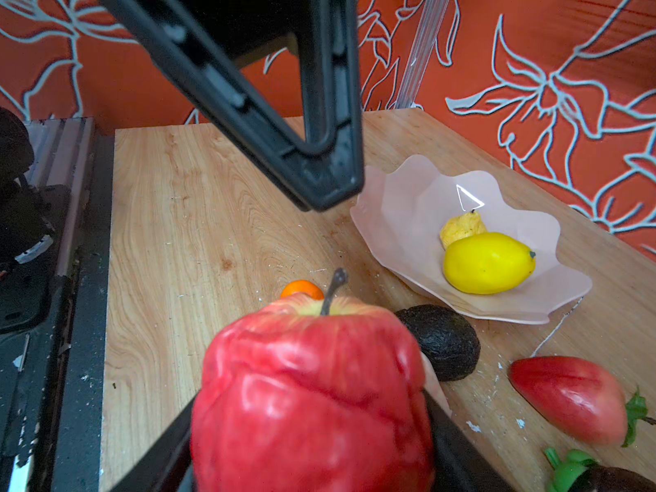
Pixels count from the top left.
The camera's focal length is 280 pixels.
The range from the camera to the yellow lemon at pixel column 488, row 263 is 293 millimetres.
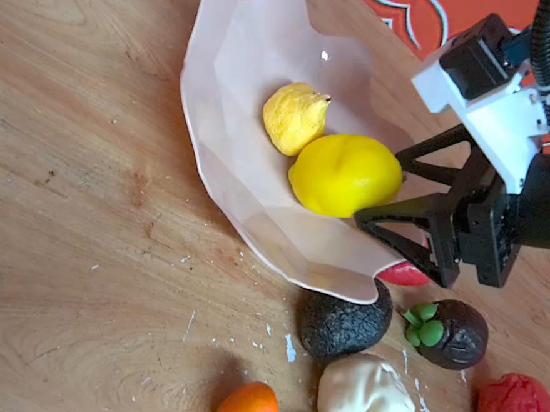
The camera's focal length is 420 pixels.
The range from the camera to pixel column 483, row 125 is 276 millimetres.
